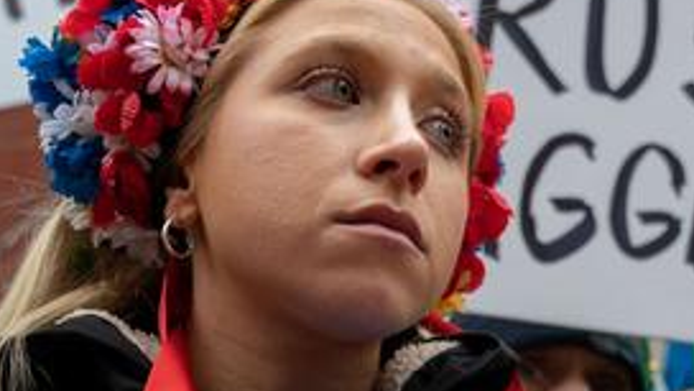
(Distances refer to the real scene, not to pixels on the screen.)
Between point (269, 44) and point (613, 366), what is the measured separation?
116 cm

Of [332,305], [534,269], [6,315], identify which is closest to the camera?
[332,305]

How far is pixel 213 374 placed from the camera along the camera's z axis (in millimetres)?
1333

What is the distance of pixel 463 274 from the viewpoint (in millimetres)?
1555

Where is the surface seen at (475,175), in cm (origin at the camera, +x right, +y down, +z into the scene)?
(15, -2, 157)

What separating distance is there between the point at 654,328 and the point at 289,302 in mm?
831

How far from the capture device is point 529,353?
7.52 ft

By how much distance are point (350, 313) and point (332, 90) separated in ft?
0.74

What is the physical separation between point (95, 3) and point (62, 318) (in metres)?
0.36

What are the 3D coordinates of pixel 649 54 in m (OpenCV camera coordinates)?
(0.48, -0.22, 2.13)

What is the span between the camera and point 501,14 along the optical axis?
2.12 metres

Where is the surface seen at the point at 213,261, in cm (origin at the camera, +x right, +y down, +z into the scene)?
(-13, 6, 135)

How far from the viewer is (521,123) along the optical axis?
207cm

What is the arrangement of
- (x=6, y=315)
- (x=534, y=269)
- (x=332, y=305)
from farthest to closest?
(x=534, y=269) → (x=6, y=315) → (x=332, y=305)

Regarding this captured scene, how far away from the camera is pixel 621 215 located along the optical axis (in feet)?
6.52

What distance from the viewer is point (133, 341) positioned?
1.32 m

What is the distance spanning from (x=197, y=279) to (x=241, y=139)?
0.18m

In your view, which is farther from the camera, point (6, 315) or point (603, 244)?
point (603, 244)

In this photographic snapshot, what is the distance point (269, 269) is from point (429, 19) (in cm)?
36

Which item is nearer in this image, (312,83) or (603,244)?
(312,83)

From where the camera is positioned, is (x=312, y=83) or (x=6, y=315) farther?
(x=6, y=315)

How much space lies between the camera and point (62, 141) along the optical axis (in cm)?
153

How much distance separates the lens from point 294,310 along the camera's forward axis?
1232 mm
